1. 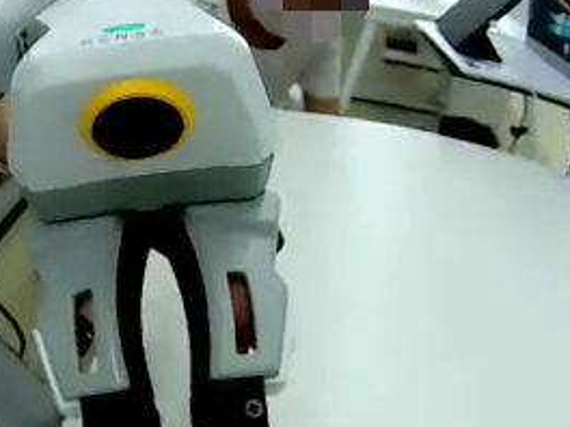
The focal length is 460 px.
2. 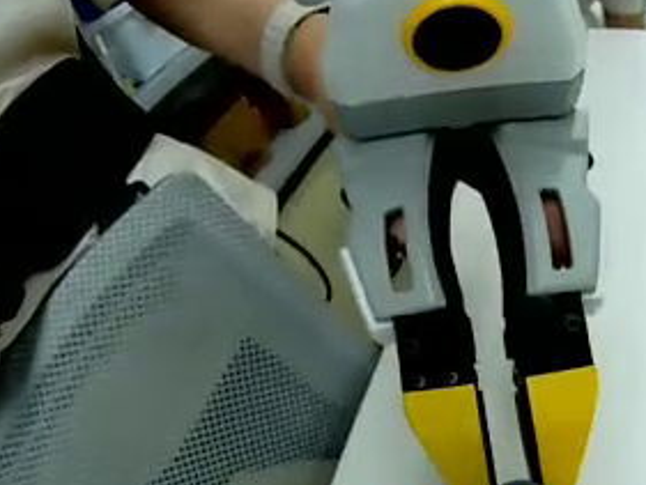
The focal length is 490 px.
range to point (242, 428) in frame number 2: 26.0 cm
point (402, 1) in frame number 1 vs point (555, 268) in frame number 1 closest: point (555, 268) in frame number 1
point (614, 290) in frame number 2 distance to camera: 24.4 cm
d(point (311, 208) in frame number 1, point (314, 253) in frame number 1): 6.5 cm
